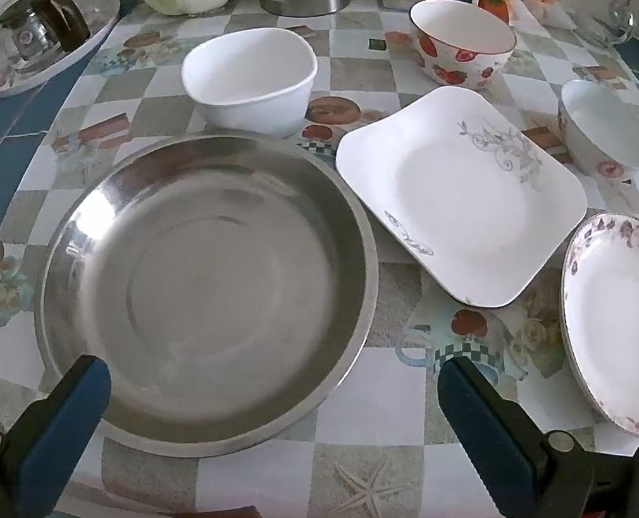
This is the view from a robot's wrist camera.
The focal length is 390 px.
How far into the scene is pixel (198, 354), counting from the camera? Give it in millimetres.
Approximately 237 mm.

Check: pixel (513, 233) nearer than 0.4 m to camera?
Yes.

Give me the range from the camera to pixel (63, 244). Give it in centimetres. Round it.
Approximately 24 cm.

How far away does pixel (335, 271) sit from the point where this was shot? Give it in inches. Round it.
Approximately 10 in.

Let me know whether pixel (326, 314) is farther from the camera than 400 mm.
No.

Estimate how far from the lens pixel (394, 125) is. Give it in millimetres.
Approximately 300 mm.

